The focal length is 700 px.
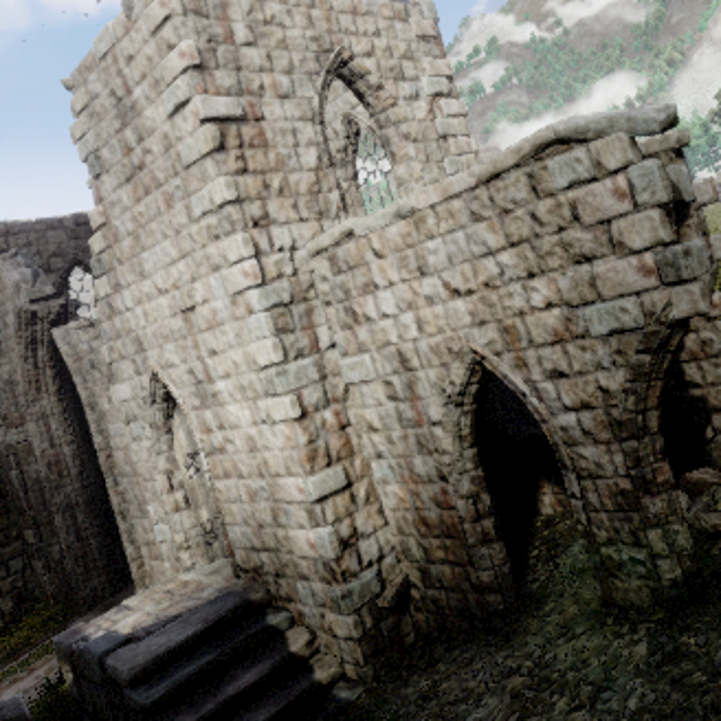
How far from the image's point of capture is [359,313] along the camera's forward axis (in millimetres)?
10716

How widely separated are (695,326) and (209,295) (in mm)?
7565

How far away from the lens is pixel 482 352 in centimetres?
894

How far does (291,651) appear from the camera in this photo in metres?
11.4

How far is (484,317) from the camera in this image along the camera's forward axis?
8.87 metres

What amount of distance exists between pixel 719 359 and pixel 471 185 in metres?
4.70

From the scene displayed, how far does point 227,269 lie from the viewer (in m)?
11.0

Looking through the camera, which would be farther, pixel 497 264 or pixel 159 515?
pixel 159 515

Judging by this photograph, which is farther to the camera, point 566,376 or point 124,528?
point 124,528

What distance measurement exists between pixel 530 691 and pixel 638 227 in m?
5.23

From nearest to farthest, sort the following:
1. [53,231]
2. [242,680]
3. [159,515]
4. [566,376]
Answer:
[566,376], [242,680], [159,515], [53,231]

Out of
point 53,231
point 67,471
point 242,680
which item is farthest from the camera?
point 53,231

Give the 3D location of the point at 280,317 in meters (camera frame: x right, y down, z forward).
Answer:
(-1.15, -0.70, 10.79)

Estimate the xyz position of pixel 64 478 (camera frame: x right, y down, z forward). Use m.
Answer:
(-7.32, 2.81, 19.54)

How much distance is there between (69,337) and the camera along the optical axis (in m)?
16.7

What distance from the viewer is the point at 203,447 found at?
42.9 feet

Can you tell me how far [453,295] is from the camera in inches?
361

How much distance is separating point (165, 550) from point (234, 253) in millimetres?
7450

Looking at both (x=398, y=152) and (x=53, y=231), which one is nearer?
(x=398, y=152)

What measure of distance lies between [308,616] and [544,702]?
4856mm

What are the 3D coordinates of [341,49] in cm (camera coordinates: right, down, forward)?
(-33, -557, 1213)

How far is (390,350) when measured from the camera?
10.4 meters

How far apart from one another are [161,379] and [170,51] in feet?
19.1
